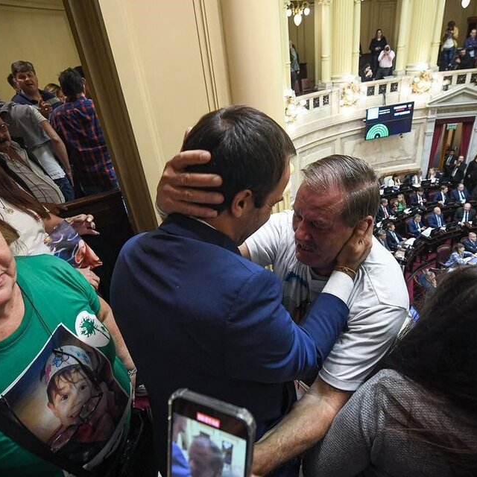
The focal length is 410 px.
> distance from camera to the man in striped shirt near x=83, y=136?
About 227.4 cm
> For the log: distance between the white t-shirt near x=362, y=302 and the surface at x=199, y=378?
About 45.3 cm
> what depth is the white t-shirt near x=362, y=302 at
About 104.3 cm
> Find the distance between the surface at x=7, y=382 and the man in striped shirt near x=83, y=136.
About 165.4 cm
> How far is the surface at x=68, y=352 from the surface at x=345, y=200?
About 80.8 cm
